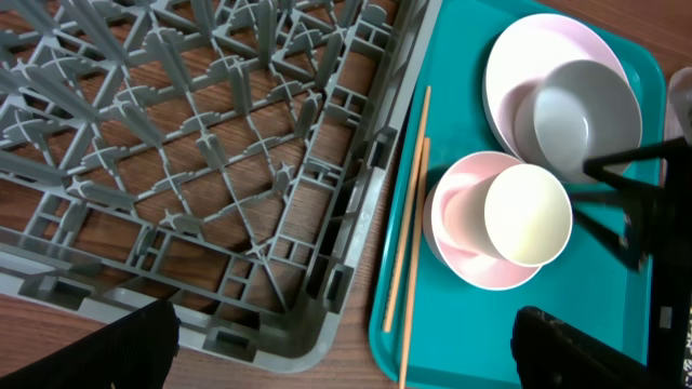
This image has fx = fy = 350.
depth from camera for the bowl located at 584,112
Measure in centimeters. 37.7 centimeters.
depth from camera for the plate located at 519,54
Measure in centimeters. 37.6 centimeters.
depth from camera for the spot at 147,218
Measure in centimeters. 28.0 centimeters.
